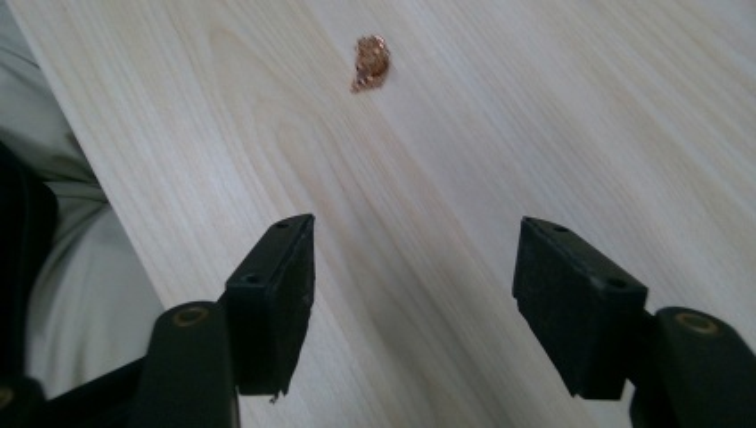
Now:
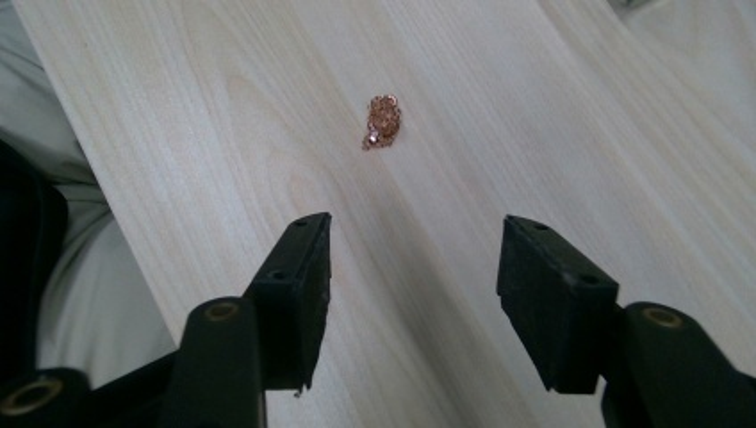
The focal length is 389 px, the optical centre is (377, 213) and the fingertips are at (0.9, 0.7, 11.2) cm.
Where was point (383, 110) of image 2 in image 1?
[370, 50]
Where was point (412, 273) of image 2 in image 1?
[419, 228]
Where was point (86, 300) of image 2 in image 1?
[77, 292]
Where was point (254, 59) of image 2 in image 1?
[236, 12]
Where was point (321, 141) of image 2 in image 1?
[309, 87]
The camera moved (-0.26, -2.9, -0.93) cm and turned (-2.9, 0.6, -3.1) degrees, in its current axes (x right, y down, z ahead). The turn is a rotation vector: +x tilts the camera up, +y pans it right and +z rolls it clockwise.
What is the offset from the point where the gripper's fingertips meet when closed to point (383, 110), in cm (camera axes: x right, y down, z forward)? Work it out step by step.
In image 1: (370, 50)
Lens distortion: small
Without the rotation = (370, 50) rotated by (2.9, -0.6, 3.1) degrees = (375, 26)
Shift in y = 26 - 110 = -84 px
Pixels from centre = 26 - 213 = -187 px
Depth = (focal length * move down - pixels from centre * move ahead) / shift = (389 * (-2.9) - (-187) * (-0.93)) / (-84) = (-1128.1 - 173.91) / (-84) = -1302.01 / (-84) = 15.5 cm
Right of the camera = (x - centre x) * depth / focal length = (383 - 377) * 15.5 / 389 = 0.2 cm
Down from the camera = (y - centre y) * depth / focal length = (110 - 213) * 15.5 / 389 = -4.1 cm
Offset = (right, down, depth) - fingertips = (0.2, -4.1, 15.5) - (0.9, 0.7, 11.2) = (-0.7, -4.8, 4.3) cm
Between the fingers? no
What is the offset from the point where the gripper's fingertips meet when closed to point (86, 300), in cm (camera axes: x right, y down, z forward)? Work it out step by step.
In image 1: (77, 292)
Lens distortion: small
Without the rotation = (77, 292) rotated by (2.9, -0.6, 3.1) degrees = (70, 256)
Shift in y = 256 - 300 = -44 px
Pixels from centre = 256 - 213 = 43 px
Depth = (focal length * move down - pixels from centre * move ahead) / shift = (389 * (-2.9) - 43 * (-0.93)) / (-44) = (-1128.1 - (-39.99)) / (-44) = -1088.11 / (-44) = 24.7 cm
Right of the camera ~ -18.7 cm
Down from the camera ~ 5.6 cm
Offset = (right, down, depth) - fingertips = (-18.7, 5.6, 24.7) - (0.9, 0.7, 11.2) = (-19.6, 4.9, 13.5) cm
Between the fingers? no
